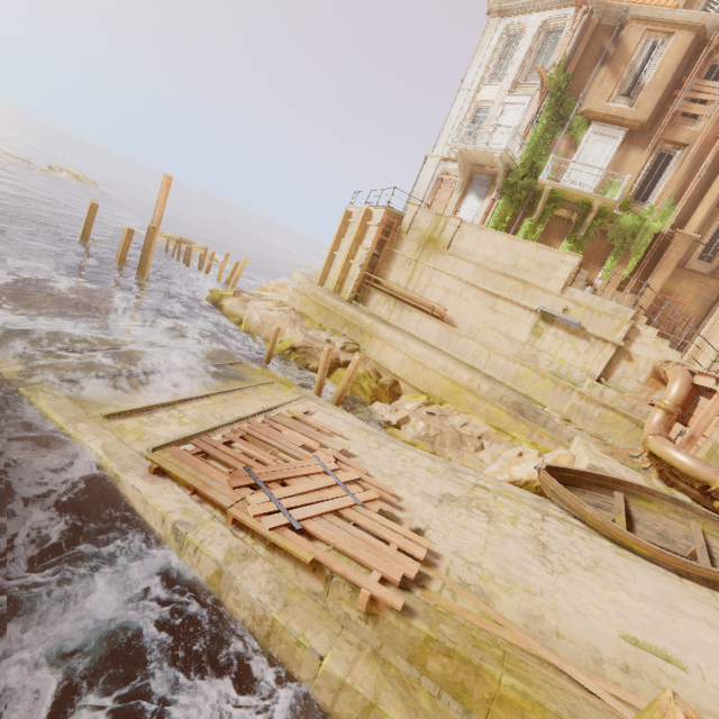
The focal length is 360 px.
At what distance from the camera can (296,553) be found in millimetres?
5422

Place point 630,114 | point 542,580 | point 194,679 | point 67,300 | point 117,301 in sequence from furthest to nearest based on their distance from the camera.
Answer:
point 630,114 > point 117,301 > point 67,300 > point 542,580 > point 194,679

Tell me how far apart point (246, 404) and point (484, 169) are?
61.6 feet

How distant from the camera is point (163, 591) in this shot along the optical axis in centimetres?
570

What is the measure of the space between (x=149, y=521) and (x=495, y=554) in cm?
630

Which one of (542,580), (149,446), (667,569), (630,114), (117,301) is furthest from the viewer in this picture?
(630,114)

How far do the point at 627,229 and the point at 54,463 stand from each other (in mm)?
22777

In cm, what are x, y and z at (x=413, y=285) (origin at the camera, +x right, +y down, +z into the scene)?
(265, -359, 1752)

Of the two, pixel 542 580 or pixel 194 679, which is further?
pixel 542 580

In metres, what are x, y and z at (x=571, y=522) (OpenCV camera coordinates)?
(5.11, 3.94, 8.67)

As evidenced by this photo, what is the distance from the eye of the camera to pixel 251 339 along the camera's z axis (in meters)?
16.9

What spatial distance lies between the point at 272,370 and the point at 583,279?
15880mm

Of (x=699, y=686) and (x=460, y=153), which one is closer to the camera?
(x=699, y=686)

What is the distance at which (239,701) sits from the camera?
483 centimetres

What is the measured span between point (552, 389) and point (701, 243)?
11.3 metres

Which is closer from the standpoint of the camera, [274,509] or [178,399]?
[274,509]

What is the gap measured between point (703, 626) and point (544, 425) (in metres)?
6.65

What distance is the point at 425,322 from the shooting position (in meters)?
16.9

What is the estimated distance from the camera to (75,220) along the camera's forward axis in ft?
91.4

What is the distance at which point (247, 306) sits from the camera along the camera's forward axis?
18.5 metres

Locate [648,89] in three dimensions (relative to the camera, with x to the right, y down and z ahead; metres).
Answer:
(13.23, -12.35, 16.44)

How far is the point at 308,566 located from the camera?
18.4 ft

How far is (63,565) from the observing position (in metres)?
5.57
